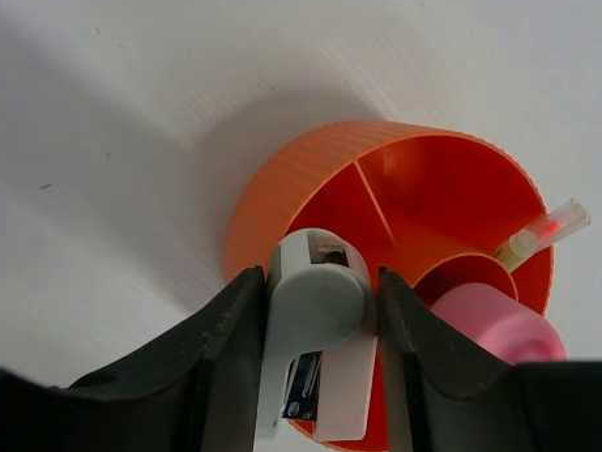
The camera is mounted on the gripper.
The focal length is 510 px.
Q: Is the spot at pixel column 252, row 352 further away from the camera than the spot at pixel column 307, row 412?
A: No
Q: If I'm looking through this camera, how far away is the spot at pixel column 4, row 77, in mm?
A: 227mm
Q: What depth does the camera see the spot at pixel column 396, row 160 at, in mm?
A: 284mm
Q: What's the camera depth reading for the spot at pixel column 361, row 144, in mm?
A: 198mm
